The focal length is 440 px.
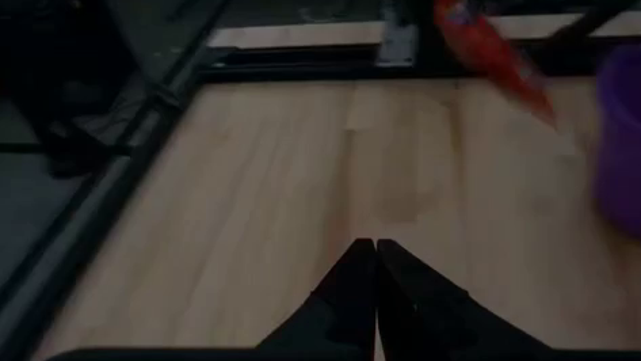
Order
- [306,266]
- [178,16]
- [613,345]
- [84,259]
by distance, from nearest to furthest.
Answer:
[613,345] < [306,266] < [84,259] < [178,16]

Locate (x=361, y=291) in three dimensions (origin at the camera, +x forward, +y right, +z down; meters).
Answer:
(0.075, 0.007, 0.019)

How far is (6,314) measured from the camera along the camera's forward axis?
149.9cm

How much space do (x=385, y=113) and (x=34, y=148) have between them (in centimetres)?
218.6

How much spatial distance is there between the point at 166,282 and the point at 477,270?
0.993 feet

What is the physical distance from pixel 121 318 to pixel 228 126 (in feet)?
0.947

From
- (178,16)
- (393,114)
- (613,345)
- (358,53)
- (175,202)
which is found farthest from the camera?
(178,16)

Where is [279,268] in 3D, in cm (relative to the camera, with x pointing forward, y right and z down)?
(43.4, -4.0, 8.6)

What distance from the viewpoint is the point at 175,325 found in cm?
40.6

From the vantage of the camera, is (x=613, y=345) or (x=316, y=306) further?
(x=613, y=345)

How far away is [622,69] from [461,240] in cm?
20.8

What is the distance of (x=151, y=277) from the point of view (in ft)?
1.474

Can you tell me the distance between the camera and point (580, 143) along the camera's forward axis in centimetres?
49.1

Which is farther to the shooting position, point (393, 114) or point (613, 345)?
point (393, 114)

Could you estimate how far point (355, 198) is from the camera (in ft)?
1.584

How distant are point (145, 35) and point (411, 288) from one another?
3.252 meters

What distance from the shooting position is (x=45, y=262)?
1.640 meters

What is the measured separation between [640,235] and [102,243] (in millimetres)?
545

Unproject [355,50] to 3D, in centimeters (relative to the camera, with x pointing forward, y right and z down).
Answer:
(68.3, 5.5, -20.1)

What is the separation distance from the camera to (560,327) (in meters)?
0.347

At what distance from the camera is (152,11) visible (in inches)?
126.90

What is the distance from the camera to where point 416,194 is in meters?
0.474

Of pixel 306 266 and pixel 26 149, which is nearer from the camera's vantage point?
pixel 306 266
